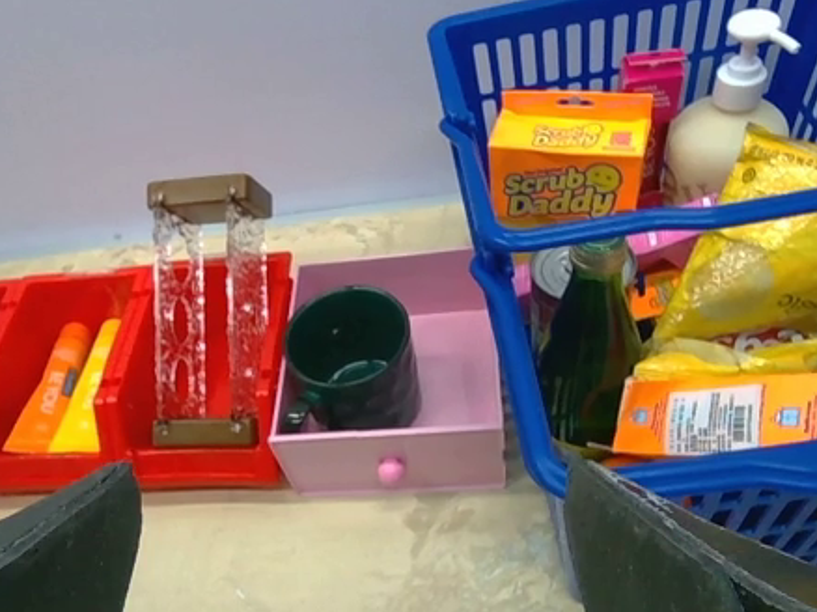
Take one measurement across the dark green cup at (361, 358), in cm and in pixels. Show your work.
Actual size ≈ 9.0 cm
Endpoints: (286, 358), (415, 358)
Size in pixels = 415 - 286 = 129 px
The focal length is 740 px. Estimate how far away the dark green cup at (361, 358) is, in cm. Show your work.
Distance from the camera = focal length · actual size / size in pixels = 740 · 9.0 / 129 = 51.6 cm
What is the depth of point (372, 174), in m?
0.721
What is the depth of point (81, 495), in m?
0.121
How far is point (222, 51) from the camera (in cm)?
63.0
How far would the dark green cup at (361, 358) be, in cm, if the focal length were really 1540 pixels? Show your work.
Distance from the camera = focal length · actual size / size in pixels = 1540 · 9.0 / 129 = 107.4 cm
